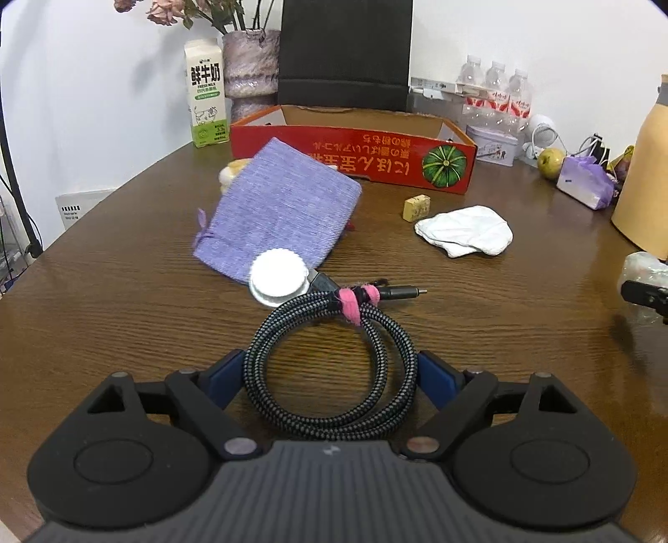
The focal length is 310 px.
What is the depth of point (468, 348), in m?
0.182
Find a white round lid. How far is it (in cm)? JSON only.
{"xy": [279, 279], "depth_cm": 19.7}
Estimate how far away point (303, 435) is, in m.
0.119
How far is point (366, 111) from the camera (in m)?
0.526
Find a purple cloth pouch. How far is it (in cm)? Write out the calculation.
Position in the image: (280, 209)
Opposite edges: (224, 193), (330, 250)
Apparent span = √((330 - 224)² + (250 - 193)²) = 120 px
True span ≈ 9.4 cm
Distance from the camera = focal length · true span / apparent span = 310 · 9.4 / 120 = 24.3 cm
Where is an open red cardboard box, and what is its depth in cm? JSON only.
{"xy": [355, 146], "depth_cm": 36.3}
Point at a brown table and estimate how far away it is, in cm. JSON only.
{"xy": [125, 318], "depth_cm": 19.1}
